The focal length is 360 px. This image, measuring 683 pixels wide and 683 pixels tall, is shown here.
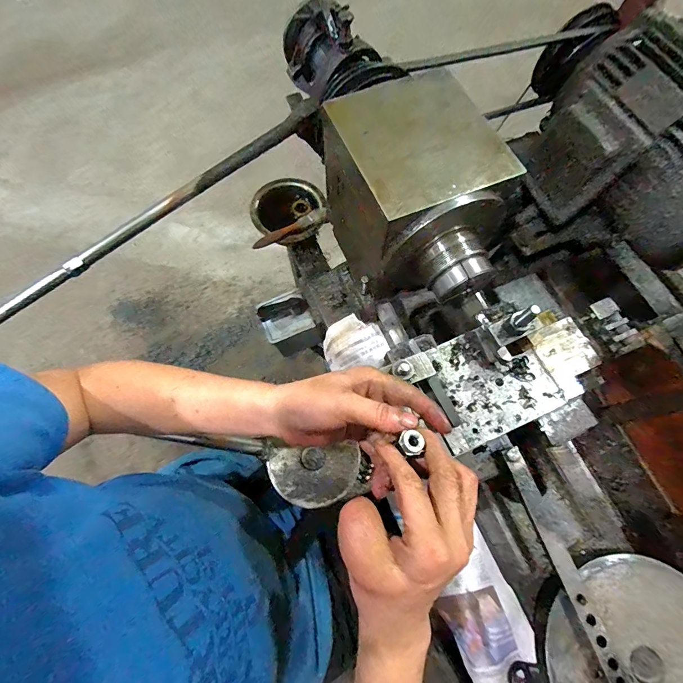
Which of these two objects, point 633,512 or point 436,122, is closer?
point 436,122

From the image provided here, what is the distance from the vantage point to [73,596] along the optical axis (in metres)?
0.189

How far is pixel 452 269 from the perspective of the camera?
0.377 m

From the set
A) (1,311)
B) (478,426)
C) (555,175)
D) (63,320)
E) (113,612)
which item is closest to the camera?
(113,612)

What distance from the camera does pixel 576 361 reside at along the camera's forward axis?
1.423 ft

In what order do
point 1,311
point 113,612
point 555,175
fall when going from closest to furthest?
point 113,612 → point 1,311 → point 555,175

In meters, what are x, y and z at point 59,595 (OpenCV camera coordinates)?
(-0.146, 0.131, 0.184)

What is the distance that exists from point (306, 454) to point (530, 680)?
1.334ft

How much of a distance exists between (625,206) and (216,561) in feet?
2.099

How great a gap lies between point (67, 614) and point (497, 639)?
48.9 centimetres

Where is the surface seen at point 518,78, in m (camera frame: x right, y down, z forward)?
(0.462, -0.687, 0.931)

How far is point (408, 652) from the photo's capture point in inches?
9.04

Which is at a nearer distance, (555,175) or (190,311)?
(555,175)

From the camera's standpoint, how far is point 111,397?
306mm

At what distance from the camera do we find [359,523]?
22.9cm

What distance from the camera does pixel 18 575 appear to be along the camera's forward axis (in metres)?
0.178

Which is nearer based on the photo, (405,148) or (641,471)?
(405,148)

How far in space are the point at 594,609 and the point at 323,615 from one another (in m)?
0.314

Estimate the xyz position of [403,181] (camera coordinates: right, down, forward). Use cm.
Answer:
(6.2, -16.0, 35.7)

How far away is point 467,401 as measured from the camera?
37.8 cm

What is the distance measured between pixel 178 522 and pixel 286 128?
0.486 m

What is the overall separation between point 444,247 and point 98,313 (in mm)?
1458

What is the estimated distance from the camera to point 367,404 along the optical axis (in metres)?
0.262
